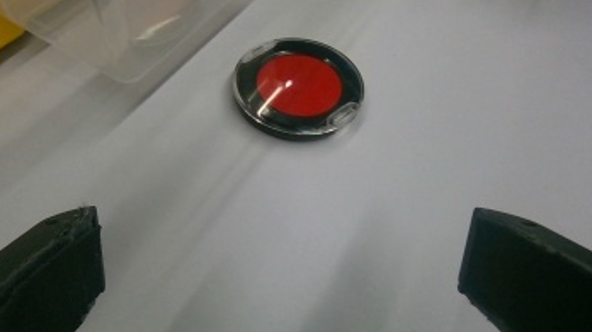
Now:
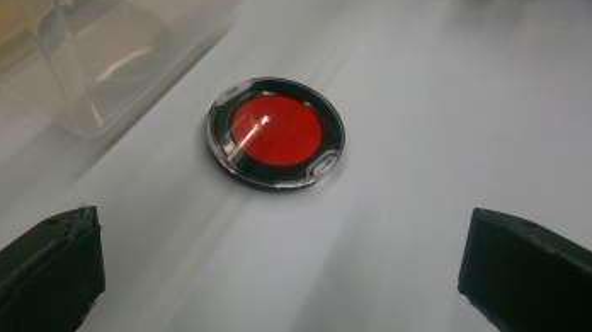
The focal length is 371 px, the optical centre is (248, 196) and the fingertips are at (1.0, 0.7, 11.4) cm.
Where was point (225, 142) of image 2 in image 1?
[250, 95]
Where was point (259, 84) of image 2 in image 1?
[282, 44]
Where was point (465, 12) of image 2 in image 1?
out of view
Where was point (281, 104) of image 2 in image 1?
[303, 62]
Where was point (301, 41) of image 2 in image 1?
[324, 7]
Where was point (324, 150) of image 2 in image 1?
[343, 102]
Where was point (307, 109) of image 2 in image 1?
[327, 66]
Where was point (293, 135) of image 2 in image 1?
[314, 89]
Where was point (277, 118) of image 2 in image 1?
[299, 74]
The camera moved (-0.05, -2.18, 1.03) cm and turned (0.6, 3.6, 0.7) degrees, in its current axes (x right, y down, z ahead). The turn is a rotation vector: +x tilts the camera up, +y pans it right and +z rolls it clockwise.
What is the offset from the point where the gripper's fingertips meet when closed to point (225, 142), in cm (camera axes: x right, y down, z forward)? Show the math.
Match in image 1: (250, 95)
Lens distortion: small
With the camera's turn undone = (250, 95) rotated by (-0.6, -3.6, -0.7) degrees = (225, 99)
Shift in y = 99 - 142 = -43 px
Pixels from centre = 99 - 196 = -97 px
Depth = (focal length * move down - pixels from centre * move ahead) / shift = (371 * (-2.18) - (-97) * 1.03) / (-43) = (-808.78 - (-99.91)) / (-43) = -708.87 / (-43) = 16.5 cm
Right of the camera = (x - centre x) * depth / focal length = (225 - 248) * 16.5 / 371 = -1.0 cm
Down from the camera = (y - centre y) * depth / focal length = (142 - 196) * 16.5 / 371 = -2.4 cm
Offset = (right, down, depth) - fingertips = (-1.0, -2.4, 16.5) - (1.0, 0.7, 11.4) = (-2.0, -3.1, 5.1) cm
Between the fingers? no
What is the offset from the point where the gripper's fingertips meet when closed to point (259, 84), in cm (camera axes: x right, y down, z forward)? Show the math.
Match in image 1: (282, 44)
Lens distortion: small
With the camera's turn undone = (282, 44) rotated by (-0.6, -3.6, -0.7) degrees = (257, 49)
Shift in y = 49 - 84 = -35 px
Pixels from centre = 49 - 196 = -147 px
Depth = (focal length * move down - pixels from centre * move ahead) / shift = (371 * (-2.18) - (-147) * 1.03) / (-35) = (-808.78 - (-151.41)) / (-35) = -657.37 / (-35) = 18.8 cm
Right of the camera = (x - centre x) * depth / focal length = (259 - 248) * 18.8 / 371 = 0.6 cm
Down from the camera = (y - centre y) * depth / focal length = (84 - 196) * 18.8 / 371 = -5.7 cm
Offset = (right, down, depth) - fingertips = (0.6, -5.7, 18.8) - (1.0, 0.7, 11.4) = (-0.4, -6.4, 7.4) cm
Between the fingers? no
